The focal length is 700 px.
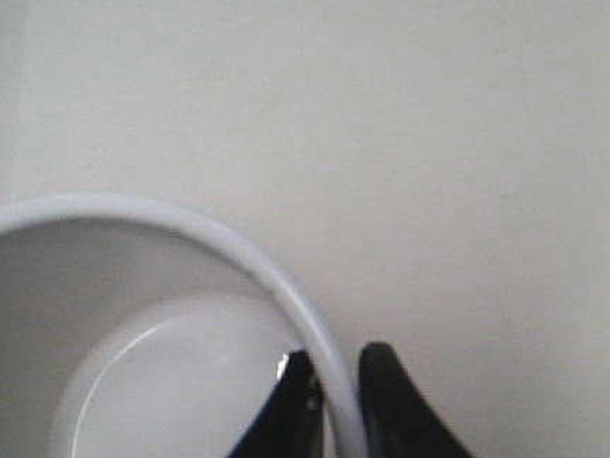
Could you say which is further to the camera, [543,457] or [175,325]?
[543,457]

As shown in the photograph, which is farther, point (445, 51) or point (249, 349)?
point (445, 51)

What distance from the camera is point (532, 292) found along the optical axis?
0.221m

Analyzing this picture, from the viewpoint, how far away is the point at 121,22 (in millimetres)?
215

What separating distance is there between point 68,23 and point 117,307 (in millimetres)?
103

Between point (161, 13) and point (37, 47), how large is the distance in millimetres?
37

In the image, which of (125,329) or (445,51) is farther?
(445,51)

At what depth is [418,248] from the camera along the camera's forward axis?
0.219 meters

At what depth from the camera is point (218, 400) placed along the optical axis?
0.530 feet

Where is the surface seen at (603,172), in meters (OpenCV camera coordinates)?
(0.099, -0.019, 0.228)

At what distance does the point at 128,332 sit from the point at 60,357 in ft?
0.051

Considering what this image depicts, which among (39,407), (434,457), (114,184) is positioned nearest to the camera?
(434,457)

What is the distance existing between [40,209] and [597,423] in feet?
0.596

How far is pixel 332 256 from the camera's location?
0.215 m

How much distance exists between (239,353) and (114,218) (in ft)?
0.187

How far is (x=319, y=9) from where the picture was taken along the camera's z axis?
0.223 metres

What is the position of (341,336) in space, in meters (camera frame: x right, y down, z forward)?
(0.011, 0.033, 0.213)

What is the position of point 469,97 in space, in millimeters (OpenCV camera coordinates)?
(54, -43, 226)

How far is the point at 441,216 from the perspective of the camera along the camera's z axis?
0.221 metres

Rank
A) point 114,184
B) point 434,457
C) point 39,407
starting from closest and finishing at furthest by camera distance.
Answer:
point 434,457 < point 39,407 < point 114,184

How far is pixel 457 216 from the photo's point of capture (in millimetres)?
221

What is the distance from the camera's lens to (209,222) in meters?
0.119

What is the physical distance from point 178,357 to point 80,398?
0.023 meters
